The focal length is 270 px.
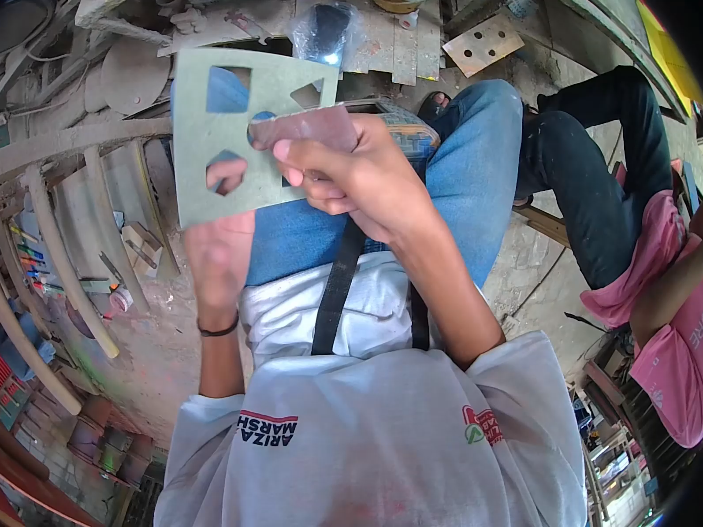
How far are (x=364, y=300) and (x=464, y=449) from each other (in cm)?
17.3

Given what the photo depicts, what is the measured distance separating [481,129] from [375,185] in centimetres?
26.1

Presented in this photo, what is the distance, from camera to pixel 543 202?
2.899 feet

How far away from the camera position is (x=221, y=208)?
0.173 m

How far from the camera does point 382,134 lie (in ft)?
0.531

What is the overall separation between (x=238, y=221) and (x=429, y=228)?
0.153m

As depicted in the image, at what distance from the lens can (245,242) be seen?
0.233 meters

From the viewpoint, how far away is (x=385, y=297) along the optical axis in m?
0.281

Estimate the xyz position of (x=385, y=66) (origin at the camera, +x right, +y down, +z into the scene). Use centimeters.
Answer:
(7.9, -40.2, 44.4)

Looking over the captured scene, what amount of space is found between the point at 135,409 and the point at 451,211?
2.719 meters

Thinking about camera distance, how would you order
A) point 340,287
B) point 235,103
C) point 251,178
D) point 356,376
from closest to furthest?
point 235,103 < point 251,178 < point 356,376 < point 340,287

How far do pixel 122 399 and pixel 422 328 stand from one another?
105.82 inches

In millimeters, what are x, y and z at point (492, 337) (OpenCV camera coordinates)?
(149, 75, 249)

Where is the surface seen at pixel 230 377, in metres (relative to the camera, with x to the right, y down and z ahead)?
(-0.136, 0.131, 0.269)

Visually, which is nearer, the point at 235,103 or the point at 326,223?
the point at 235,103

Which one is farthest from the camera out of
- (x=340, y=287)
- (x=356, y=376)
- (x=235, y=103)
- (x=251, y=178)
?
(x=340, y=287)

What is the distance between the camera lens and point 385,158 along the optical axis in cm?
15.9

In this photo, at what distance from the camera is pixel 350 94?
0.715 meters

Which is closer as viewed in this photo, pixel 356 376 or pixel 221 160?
pixel 221 160

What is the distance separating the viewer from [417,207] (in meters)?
0.169

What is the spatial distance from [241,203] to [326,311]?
0.140 meters

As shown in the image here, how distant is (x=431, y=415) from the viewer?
198 millimetres

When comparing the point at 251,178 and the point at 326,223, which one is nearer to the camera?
the point at 251,178
